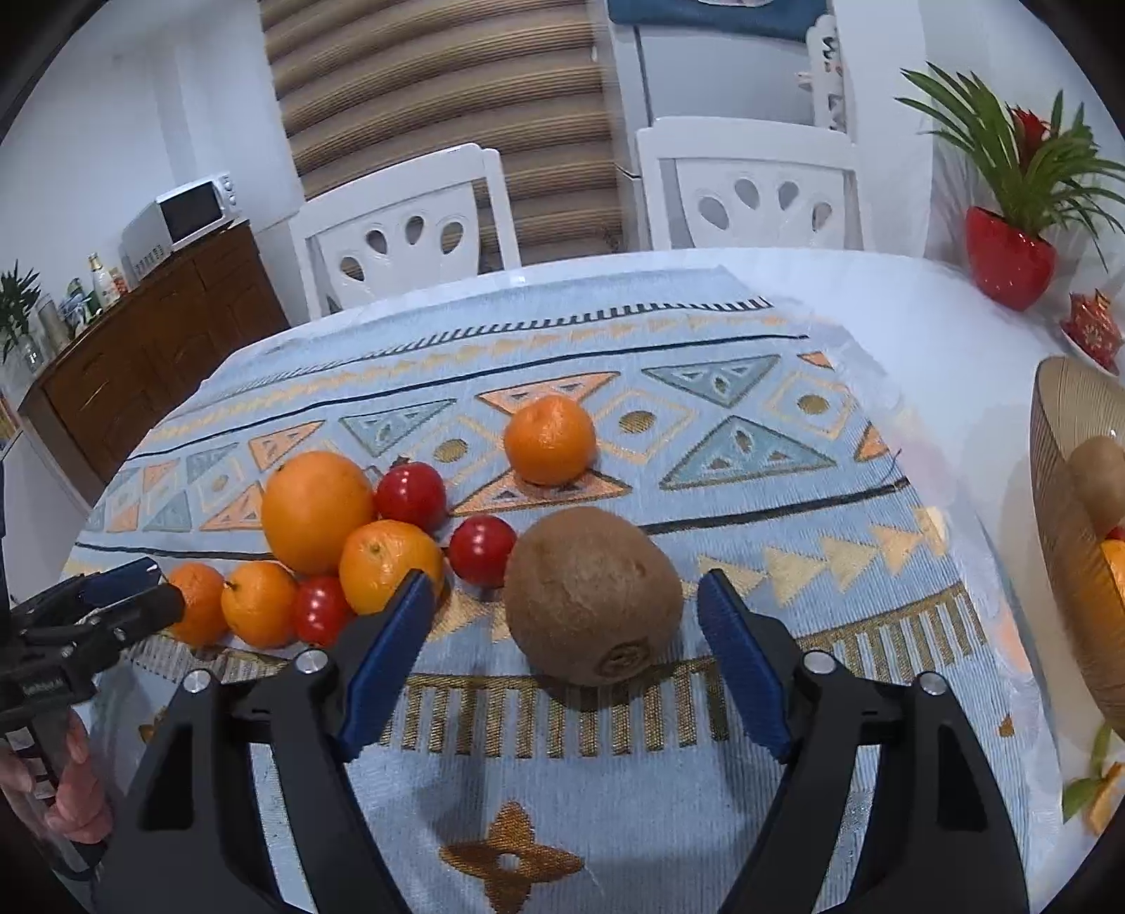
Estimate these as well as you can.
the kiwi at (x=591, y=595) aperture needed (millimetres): 52
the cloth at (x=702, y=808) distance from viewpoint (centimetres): 9.7
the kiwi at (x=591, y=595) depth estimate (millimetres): 114
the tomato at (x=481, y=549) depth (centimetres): 15.9
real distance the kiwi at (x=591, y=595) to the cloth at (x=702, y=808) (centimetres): 8.1
